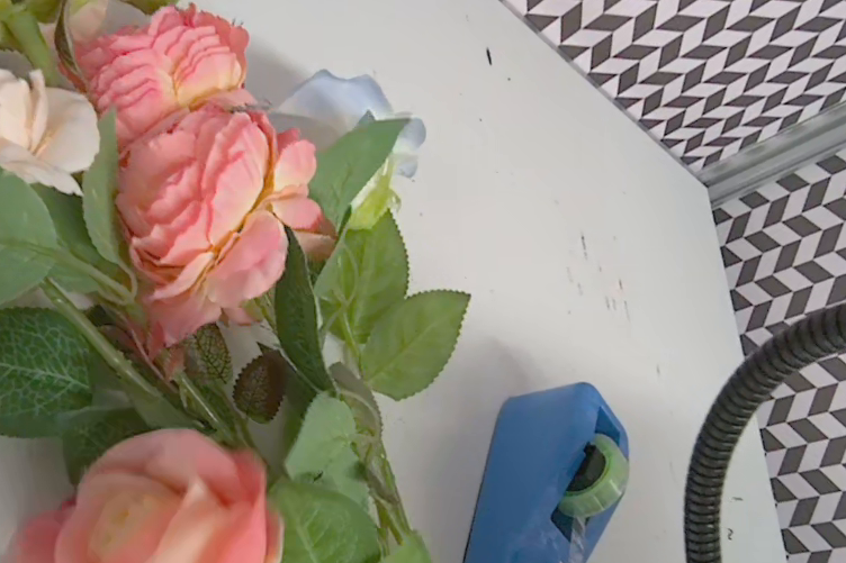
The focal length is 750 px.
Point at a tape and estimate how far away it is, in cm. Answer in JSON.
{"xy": [608, 478], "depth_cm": 35.8}
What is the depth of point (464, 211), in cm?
46.0
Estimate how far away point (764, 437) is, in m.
0.776
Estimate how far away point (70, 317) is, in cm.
19.8
